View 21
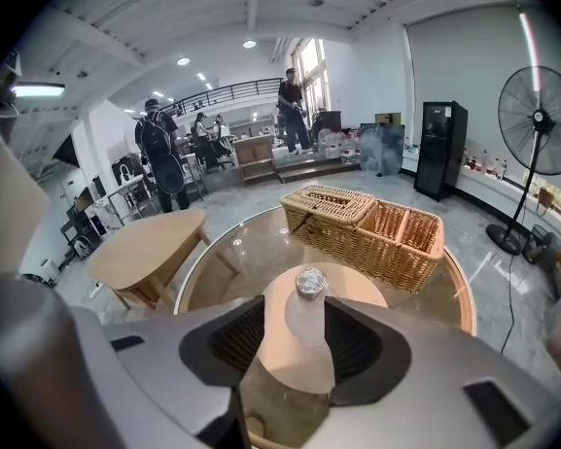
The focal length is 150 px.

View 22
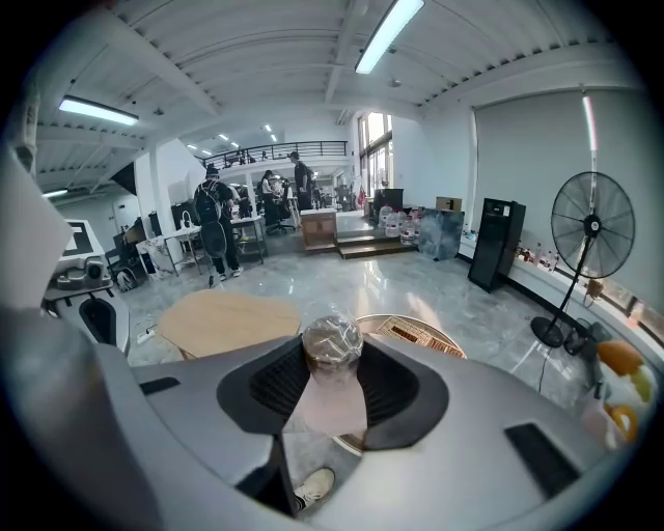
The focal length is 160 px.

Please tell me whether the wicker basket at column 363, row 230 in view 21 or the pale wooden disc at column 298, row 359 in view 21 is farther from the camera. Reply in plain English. Out of the wicker basket at column 363, row 230 in view 21 and the pale wooden disc at column 298, row 359 in view 21, the one further from the camera is the pale wooden disc.
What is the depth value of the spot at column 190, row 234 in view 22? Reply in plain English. The estimated depth of the spot at column 190, row 234 in view 22 from the camera is 2.229m.
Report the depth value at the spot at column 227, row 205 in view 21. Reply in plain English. Relative to the camera, the spot at column 227, row 205 in view 21 sits at a depth of 2.048m.
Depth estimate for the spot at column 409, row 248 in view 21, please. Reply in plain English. The distance between the lens and the spot at column 409, row 248 in view 21 is 0.166m.
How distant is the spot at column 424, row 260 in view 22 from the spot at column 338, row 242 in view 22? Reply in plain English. Taking depth into account, the spot at column 338, row 242 in view 22 and the spot at column 424, row 260 in view 22 are 1.595m apart.
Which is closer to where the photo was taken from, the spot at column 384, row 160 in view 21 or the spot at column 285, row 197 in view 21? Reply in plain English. Between the spot at column 384, row 160 in view 21 and the spot at column 285, row 197 in view 21, the one closer to the camera is the spot at column 285, row 197 in view 21.
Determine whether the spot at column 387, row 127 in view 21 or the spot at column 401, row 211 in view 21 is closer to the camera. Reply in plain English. From the camera's viewpoint, the closer of the spot at column 387, row 127 in view 21 and the spot at column 401, row 211 in view 21 is the spot at column 401, row 211 in view 21.
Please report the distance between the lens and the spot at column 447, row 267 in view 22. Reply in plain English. The distance between the camera and the spot at column 447, row 267 in view 22 comes out to 2.216m.
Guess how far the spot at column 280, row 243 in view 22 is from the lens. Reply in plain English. The photo places the spot at column 280, row 243 in view 22 at a depth of 3.097m.
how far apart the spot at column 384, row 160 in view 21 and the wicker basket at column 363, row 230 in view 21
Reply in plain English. The estimated distance from the wicker basket at column 363, row 230 in view 21 to the spot at column 384, row 160 in view 21 is 2.518m.
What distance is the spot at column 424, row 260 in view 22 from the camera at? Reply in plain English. The spot at column 424, row 260 in view 22 appears at a camera distance of 2.482m.
